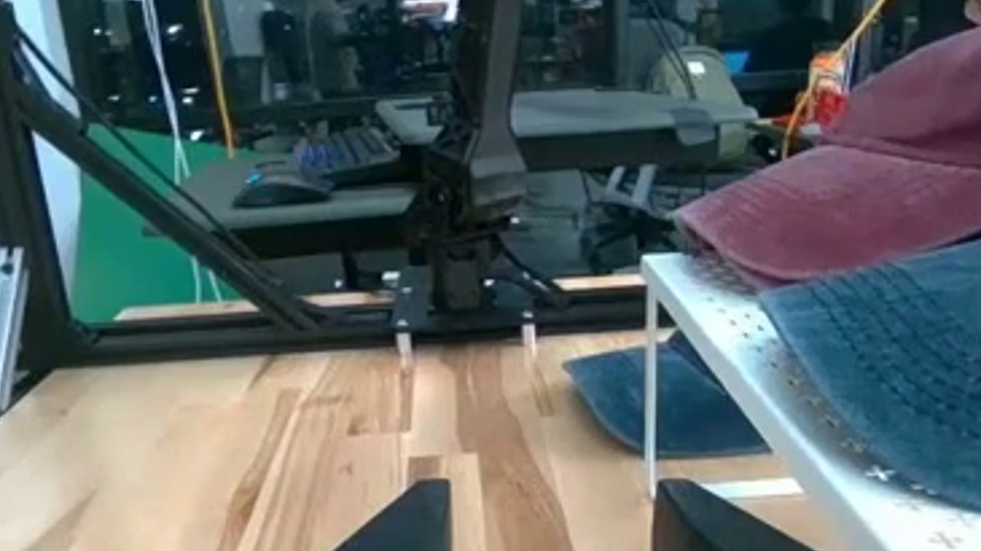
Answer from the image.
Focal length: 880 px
Panning which way, right or left, would be a mistake if you want the maroon hat centred in the shot?
A: left
B: right
Answer: A
Turning the picture 90 degrees anticlockwise into portrait, which half would hold the maroon hat, the top or bottom?
A: top
B: bottom
Answer: A
